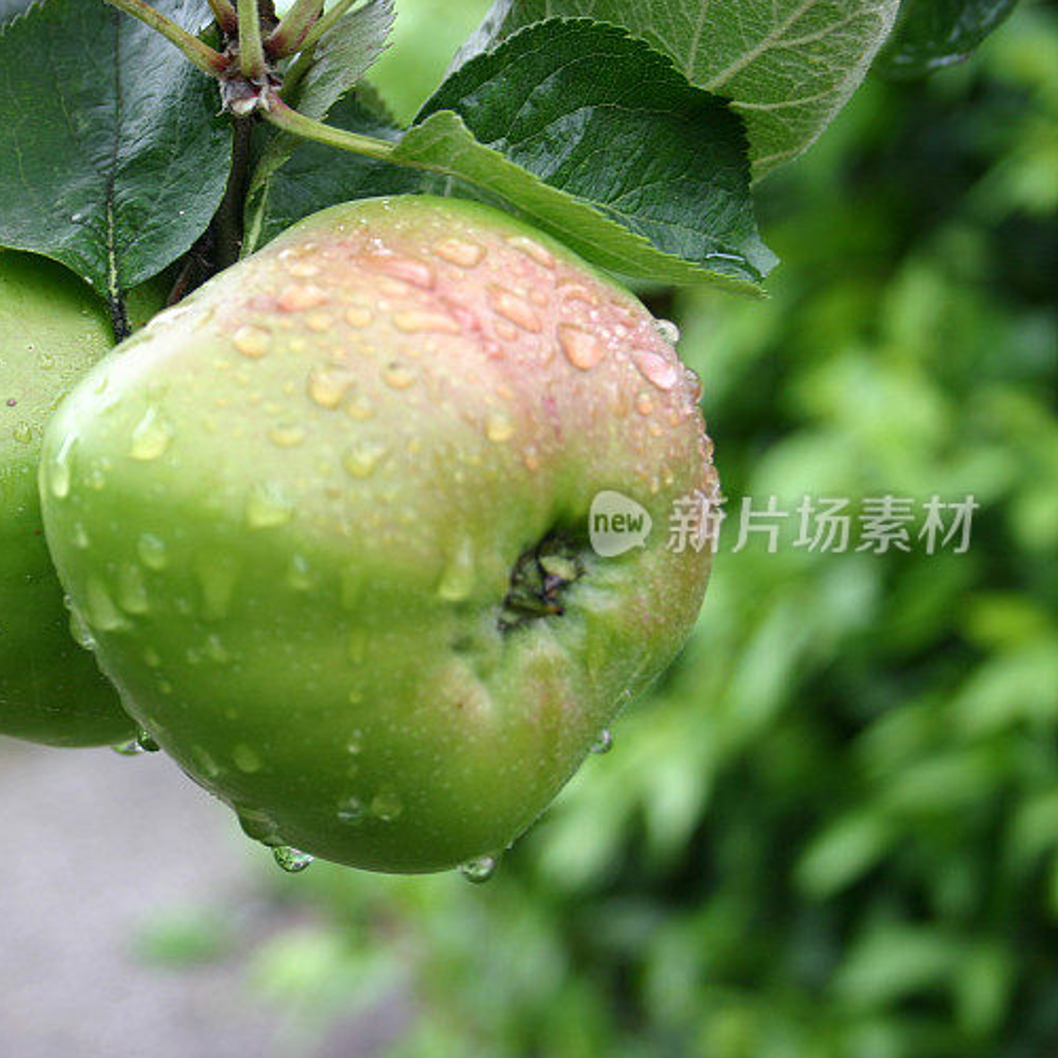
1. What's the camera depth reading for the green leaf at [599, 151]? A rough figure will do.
~318 millimetres
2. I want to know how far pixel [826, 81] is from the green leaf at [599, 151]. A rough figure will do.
~31 millimetres
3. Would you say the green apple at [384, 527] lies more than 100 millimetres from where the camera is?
yes
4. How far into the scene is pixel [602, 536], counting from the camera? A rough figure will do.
~301 millimetres
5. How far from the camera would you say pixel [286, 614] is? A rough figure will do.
~283 millimetres
